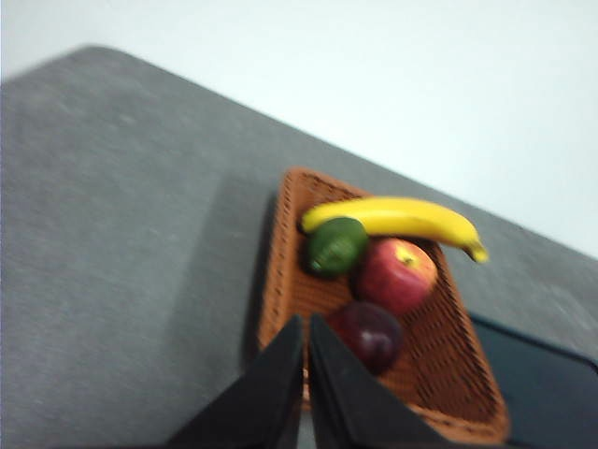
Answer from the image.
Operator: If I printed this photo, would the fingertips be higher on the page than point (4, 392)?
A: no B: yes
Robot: B
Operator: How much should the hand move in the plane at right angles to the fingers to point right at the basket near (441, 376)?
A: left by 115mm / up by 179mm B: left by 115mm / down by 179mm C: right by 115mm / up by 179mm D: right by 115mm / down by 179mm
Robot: D
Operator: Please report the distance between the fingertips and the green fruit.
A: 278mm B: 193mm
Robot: A
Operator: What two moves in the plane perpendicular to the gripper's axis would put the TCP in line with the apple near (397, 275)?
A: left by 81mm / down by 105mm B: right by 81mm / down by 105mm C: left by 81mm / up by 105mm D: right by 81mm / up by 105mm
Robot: B
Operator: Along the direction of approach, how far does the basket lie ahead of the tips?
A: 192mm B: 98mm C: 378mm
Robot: A
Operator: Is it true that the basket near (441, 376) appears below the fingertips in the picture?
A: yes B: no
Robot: A
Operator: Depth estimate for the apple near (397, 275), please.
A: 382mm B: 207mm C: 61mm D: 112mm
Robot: A
